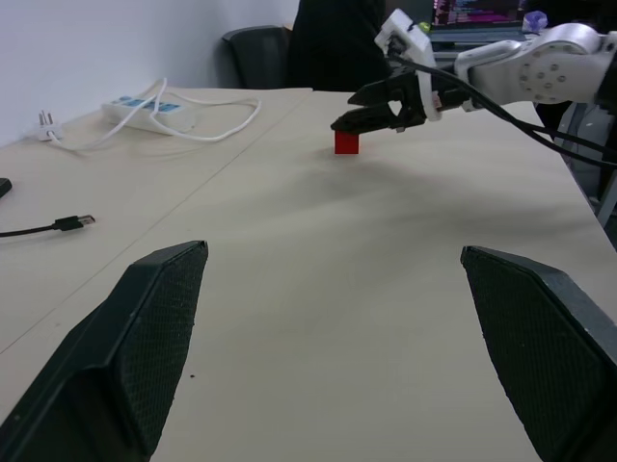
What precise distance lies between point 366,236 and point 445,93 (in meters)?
0.177

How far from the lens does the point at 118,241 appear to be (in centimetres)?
36.5

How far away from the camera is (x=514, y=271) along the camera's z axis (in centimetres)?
8.0

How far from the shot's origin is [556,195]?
38.6cm

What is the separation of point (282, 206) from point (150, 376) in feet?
1.112

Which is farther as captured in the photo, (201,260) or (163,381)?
(201,260)

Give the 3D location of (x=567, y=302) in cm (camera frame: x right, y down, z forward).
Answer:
(4.6, 1.3, 6.7)

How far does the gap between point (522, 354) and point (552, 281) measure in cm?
1.6

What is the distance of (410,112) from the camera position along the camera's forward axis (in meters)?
0.420

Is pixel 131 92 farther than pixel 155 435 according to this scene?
Yes

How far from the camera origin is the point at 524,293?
75 millimetres

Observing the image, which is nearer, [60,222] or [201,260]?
[201,260]

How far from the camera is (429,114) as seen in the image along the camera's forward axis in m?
0.405

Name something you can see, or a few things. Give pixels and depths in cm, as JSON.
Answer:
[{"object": "red cube", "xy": [346, 143], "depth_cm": 50.1}]

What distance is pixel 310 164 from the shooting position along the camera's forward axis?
490 millimetres

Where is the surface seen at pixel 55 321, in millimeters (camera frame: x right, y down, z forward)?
(-187, 66, 278)

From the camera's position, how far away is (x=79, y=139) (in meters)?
0.641
